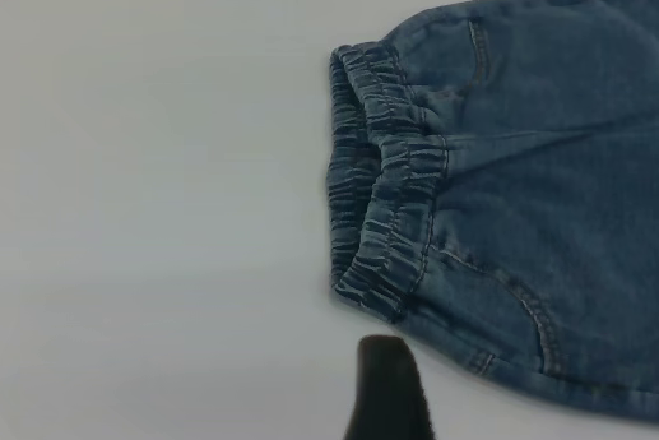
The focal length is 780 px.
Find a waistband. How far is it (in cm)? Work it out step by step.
Pixel: (380, 223)
Edge pixels: (327, 180), (438, 183)
Apparent size = √((438 − 327)² + (183 − 180)²) = 111 px
Physical size ≈ 7.5 cm
Distance = focal length × physical size ÷ apparent size = 780 × 7.5 ÷ 111 = 52.7 cm
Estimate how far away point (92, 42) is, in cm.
63.0
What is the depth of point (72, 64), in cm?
61.5
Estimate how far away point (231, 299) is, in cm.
49.1
